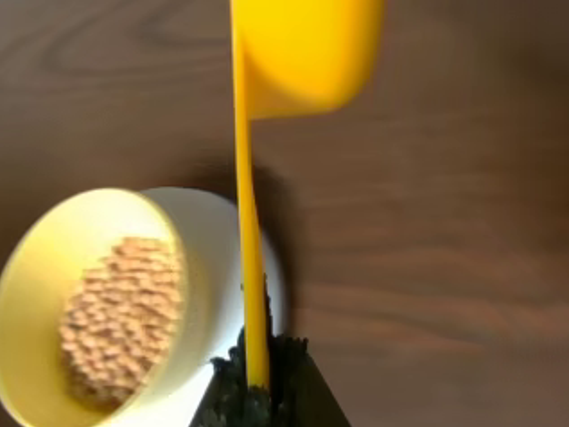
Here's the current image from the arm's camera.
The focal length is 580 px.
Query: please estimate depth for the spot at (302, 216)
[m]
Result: Maybe 0.337m.
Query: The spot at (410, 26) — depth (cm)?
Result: 35.3cm, roughly.
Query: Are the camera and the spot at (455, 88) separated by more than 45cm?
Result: No
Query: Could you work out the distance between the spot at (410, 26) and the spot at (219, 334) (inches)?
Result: Just about 8.4in.
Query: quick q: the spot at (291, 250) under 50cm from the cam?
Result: Yes
